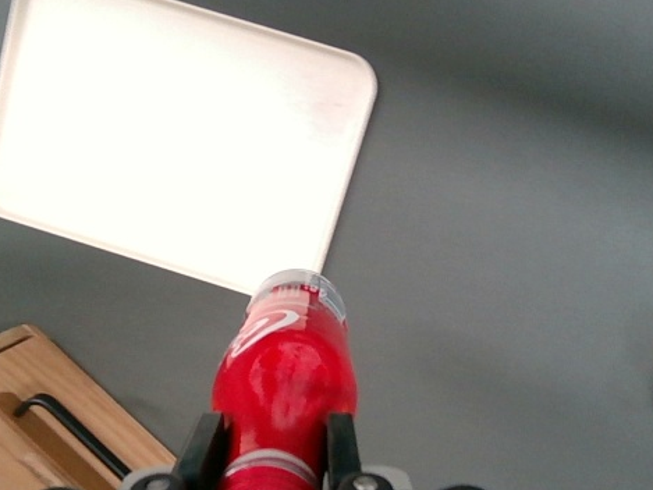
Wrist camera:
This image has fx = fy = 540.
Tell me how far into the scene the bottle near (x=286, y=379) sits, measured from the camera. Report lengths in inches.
6 inches.

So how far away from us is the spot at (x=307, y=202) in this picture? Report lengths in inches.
22 inches.

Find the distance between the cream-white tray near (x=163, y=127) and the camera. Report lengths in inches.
22 inches.

